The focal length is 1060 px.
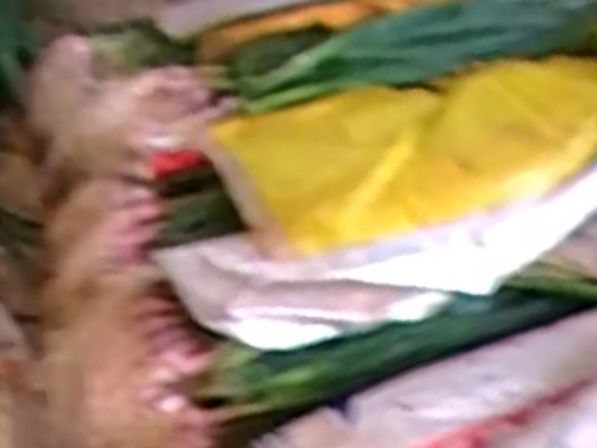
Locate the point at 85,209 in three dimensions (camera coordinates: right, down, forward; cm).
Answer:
(-22.1, -1.5, 109.6)

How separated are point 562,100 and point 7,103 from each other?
2.872ft

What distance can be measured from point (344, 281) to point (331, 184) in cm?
11.9

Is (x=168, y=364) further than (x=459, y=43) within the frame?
No

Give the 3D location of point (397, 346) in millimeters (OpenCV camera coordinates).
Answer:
(80, 98, 854)

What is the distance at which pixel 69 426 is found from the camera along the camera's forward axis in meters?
0.91

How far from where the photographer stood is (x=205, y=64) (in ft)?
4.01

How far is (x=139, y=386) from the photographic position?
0.89 m

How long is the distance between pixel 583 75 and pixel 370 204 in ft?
0.84

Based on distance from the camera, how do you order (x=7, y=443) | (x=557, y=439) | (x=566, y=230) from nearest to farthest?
(x=557, y=439) < (x=566, y=230) < (x=7, y=443)

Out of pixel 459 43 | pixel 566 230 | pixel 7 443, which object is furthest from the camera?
pixel 459 43

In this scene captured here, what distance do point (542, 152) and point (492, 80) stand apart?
0.255ft

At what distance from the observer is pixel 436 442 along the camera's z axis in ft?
2.28

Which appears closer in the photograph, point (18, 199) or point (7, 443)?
point (7, 443)

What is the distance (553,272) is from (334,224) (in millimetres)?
185

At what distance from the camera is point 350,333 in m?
0.83

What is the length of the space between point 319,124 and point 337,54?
10.4 cm

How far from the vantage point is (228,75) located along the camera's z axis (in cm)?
114.3

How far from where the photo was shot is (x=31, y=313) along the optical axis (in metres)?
1.16

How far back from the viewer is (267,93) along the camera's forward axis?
3.646 feet

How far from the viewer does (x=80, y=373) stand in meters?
0.93

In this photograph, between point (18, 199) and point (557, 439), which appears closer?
point (557, 439)

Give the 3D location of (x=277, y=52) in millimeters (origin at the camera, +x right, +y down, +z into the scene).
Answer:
(-23, -182, 1125)
